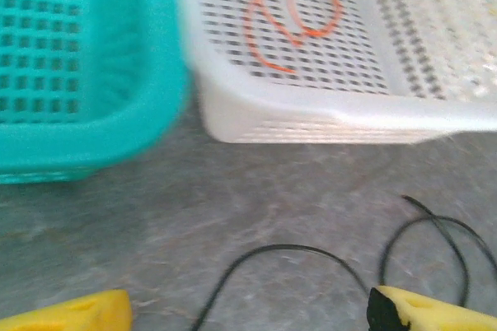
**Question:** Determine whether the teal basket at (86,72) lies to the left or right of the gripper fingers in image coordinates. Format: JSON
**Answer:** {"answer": "left"}

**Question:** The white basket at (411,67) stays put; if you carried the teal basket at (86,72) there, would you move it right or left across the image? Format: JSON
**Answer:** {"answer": "right"}

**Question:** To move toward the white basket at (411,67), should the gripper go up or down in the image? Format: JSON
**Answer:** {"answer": "up"}

